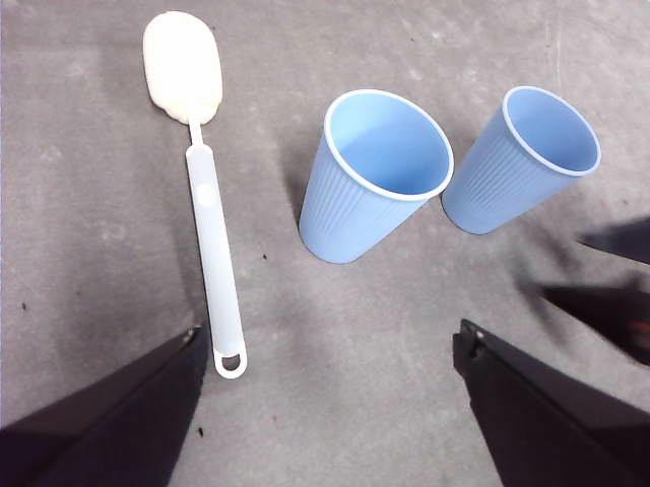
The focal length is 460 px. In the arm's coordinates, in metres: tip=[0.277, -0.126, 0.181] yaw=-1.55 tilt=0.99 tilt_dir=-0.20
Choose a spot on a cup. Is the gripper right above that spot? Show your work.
Cup: pixel (384, 157)
Going straight down, the gripper lands at: (241, 448)
Error right in the image ≈ 0.069 m
Error up in the image ≈ 0.181 m
Image right, in the arm's axes = (cos(yaw), sin(yaw)) = (cos(-1.55), sin(-1.55)) = (0.021, -1.000)
Image up, in the arm's axes = (-sin(yaw), cos(yaw)) = (1.000, 0.021)
Move = error right × image right + error up × image up = 0.069 × (0.021, -1.000) + 0.181 × (1.000, 0.021) = (0.182, -0.065) m
New position = tip + move = (0.277, -0.126) + (0.182, -0.065) = (0.459, -0.191) m
Length of the move = √(0.182² + (-0.065)²) = 0.193 m
Lined up (within 0.02 m)? 0.193 ≥ 0.02, so no
